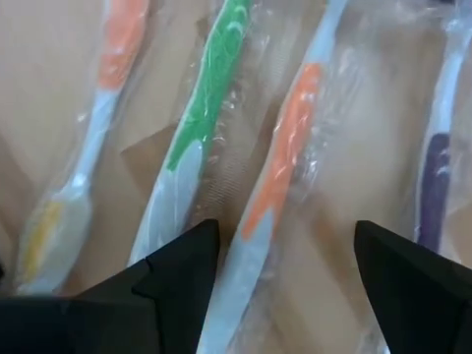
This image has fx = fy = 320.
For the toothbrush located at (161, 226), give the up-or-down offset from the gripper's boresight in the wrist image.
0.3 inches up.
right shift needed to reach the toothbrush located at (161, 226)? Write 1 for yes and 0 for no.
0
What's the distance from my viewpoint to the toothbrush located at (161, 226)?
Approximately 3.8 inches.
